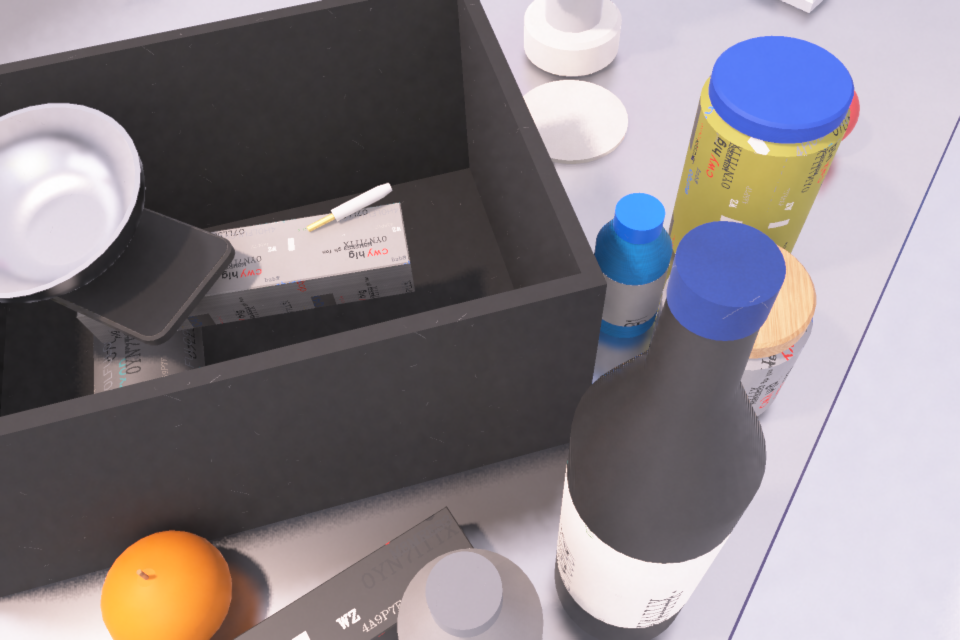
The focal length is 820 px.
The nearer to the camera, of the bottle located at (470,600) and the coaster located at (577,120), is the bottle.
The depth of the plug located at (353,205) is 492 millimeters.
From the lens, the point at (455,249) is about 612 millimeters away.
The point at (149,492) appears at a camera distance of 429 millimeters.
